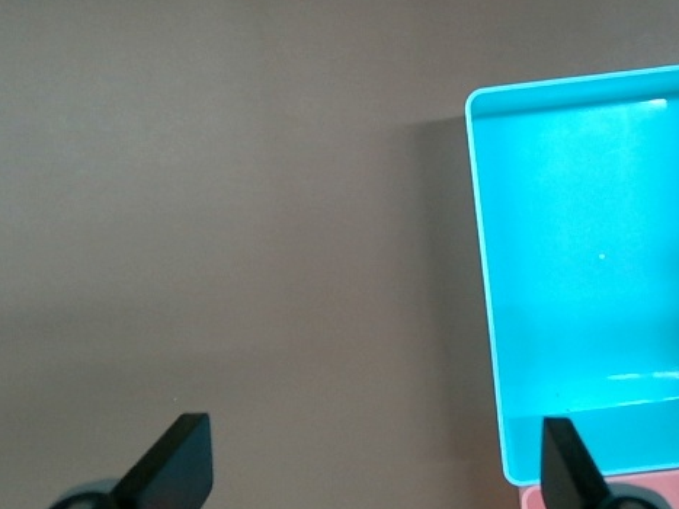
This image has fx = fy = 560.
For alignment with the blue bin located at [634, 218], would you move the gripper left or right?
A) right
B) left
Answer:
A
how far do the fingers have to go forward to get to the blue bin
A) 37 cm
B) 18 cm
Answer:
A
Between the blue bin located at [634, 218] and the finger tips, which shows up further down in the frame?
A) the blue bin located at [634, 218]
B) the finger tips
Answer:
B
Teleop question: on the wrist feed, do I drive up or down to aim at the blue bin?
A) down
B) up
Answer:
B
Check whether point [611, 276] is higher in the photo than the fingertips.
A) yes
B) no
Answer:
A
